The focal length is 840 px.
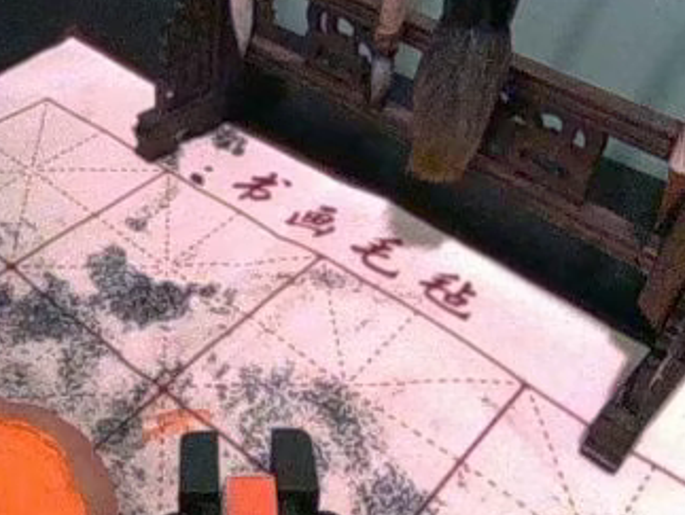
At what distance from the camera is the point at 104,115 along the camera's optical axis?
0.446 m

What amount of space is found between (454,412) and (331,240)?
0.328 ft

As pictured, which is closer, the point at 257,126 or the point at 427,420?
the point at 427,420

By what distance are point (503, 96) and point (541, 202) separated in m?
0.043

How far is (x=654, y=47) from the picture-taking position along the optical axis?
415 mm

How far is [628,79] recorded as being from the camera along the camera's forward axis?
0.429 metres

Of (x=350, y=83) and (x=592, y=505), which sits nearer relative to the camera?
(x=592, y=505)

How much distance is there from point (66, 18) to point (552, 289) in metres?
0.351

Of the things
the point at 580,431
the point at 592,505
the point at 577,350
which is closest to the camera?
the point at 592,505

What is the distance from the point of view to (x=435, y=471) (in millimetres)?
307

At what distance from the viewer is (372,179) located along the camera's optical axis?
1.387 ft

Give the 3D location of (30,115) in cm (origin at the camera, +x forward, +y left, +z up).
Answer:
(44.1, 17.2, 7.9)

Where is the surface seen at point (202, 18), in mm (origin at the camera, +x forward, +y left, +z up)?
(398, 68, 118)

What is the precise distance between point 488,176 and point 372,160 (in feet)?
0.336

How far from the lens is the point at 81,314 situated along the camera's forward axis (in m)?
0.342

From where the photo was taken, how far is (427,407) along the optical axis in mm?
326

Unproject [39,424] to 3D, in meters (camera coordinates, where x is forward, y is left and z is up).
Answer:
(0.284, 0.105, -0.059)

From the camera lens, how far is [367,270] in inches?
14.73

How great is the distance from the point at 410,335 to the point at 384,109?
9.7 centimetres

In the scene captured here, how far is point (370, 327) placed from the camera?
351mm

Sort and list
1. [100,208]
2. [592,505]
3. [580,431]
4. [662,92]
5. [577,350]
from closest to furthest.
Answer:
[592,505] < [580,431] < [577,350] < [100,208] < [662,92]

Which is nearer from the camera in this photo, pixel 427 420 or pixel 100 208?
pixel 427 420

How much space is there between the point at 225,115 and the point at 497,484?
0.781 ft
